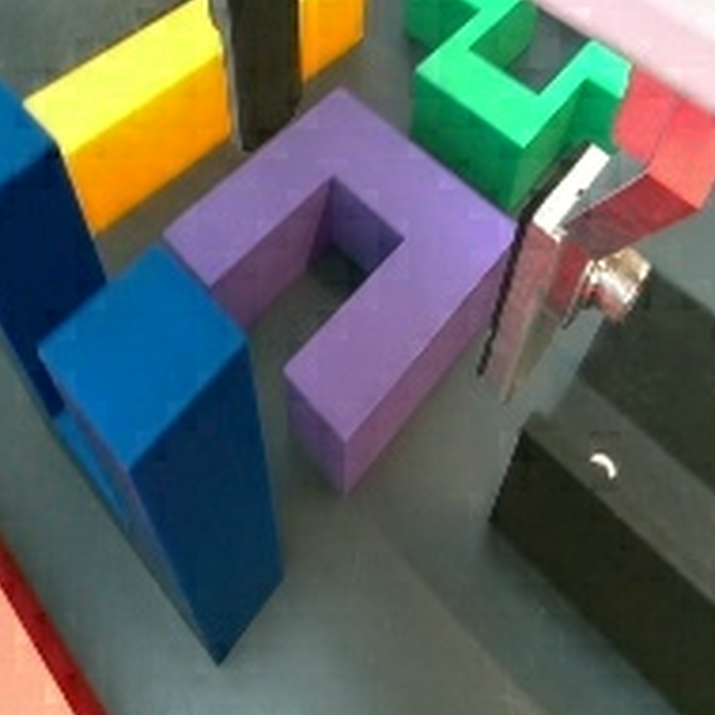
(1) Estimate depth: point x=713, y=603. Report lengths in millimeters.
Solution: 152 mm.
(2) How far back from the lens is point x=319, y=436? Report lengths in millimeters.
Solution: 204 mm.
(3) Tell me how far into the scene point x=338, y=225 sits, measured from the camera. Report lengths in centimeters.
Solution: 26 cm.
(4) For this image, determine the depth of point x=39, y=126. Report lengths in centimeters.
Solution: 15 cm.
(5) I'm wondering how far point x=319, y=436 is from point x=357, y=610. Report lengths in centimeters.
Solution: 4 cm.
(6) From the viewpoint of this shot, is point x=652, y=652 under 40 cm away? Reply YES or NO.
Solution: YES.
